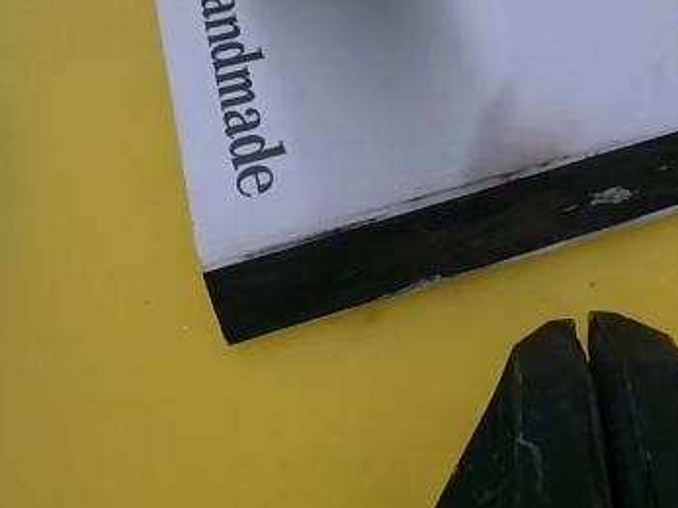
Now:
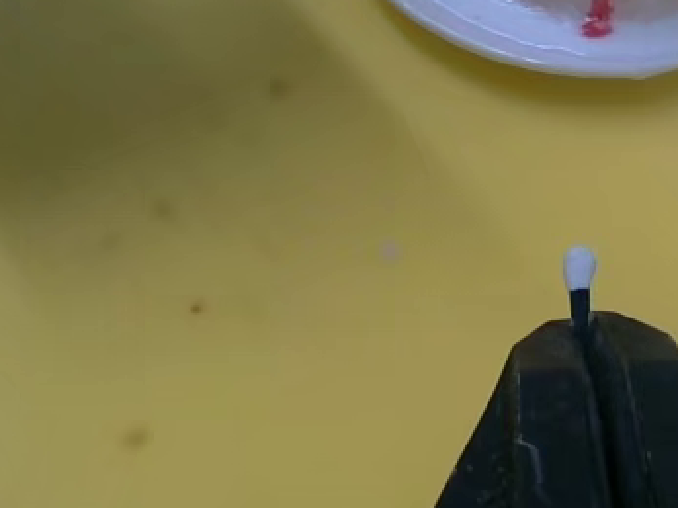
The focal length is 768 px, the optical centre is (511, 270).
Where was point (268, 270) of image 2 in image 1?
hidden
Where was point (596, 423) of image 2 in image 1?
on the gripper
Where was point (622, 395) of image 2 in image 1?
on the gripper
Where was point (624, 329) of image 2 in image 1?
on the gripper
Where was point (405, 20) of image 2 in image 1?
out of view
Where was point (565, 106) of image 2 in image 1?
out of view
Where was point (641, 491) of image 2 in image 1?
on the gripper
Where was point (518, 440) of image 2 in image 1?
on the gripper
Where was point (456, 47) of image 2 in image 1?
out of view
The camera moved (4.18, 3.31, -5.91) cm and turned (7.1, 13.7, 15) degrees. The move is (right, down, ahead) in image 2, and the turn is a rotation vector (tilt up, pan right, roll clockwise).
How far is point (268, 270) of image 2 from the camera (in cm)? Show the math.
In image 1: hidden, so can't triangulate
Depth by eye ≈ 16.1 cm
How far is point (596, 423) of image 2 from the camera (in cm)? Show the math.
In image 1: it moves with the camera, so can't triangulate
Depth by eye ≈ 7.2 cm
